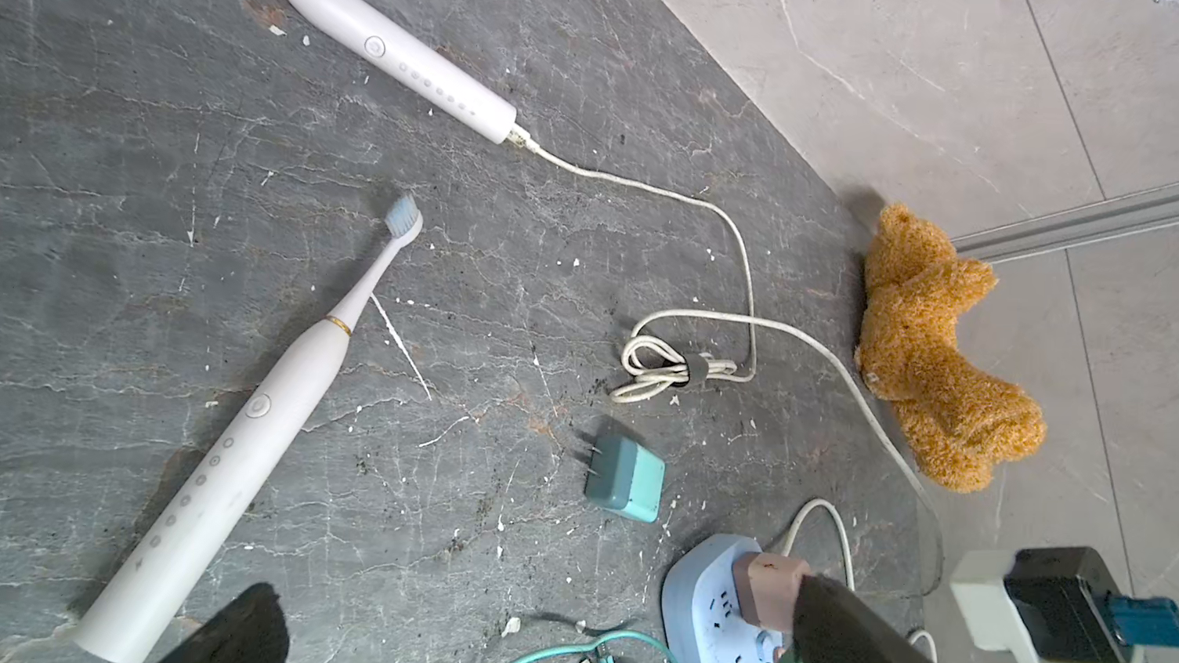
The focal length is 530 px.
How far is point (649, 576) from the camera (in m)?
0.364
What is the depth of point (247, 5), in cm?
26.3
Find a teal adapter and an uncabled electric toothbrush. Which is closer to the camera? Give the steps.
Teal adapter: at (626, 477), depth ≈ 33.0 cm
Uncabled electric toothbrush: at (130, 614), depth ≈ 18.2 cm
Compare the depths: 18.2 < 33.0
Closer to the camera: uncabled electric toothbrush
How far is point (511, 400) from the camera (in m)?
0.320
